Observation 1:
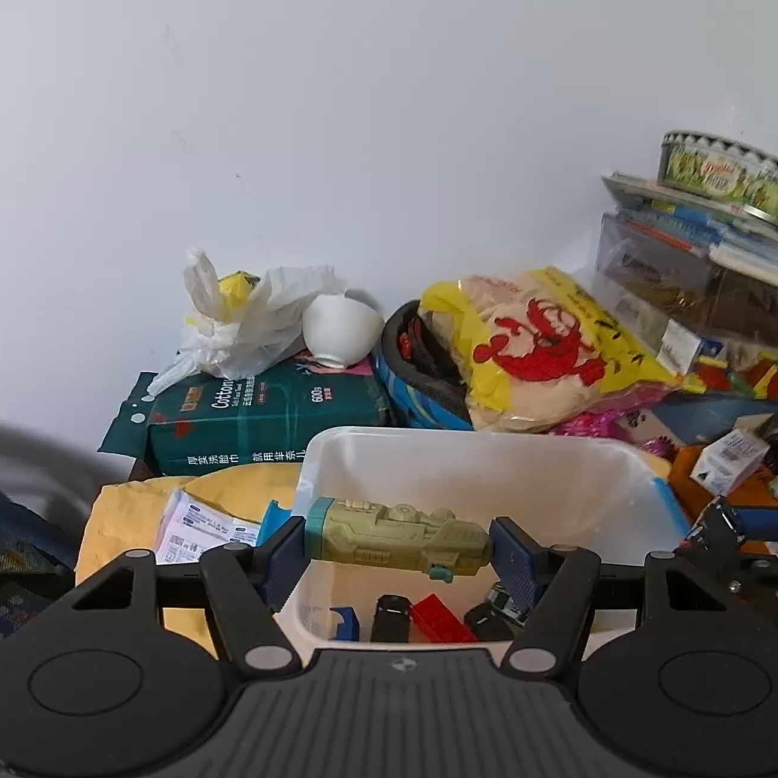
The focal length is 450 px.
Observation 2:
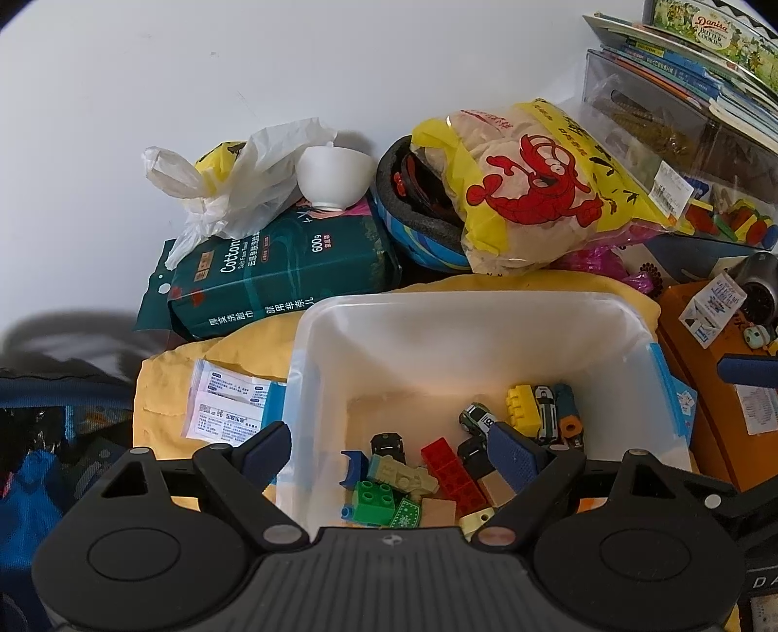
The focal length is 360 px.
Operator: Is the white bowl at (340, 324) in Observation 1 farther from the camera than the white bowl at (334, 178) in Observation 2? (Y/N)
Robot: Y.
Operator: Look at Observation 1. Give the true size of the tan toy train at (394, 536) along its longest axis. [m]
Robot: ~0.059m.
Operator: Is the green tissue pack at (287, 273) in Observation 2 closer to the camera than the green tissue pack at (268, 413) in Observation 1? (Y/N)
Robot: Y.
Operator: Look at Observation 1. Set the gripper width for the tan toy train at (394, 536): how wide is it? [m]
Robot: ~0.022m.
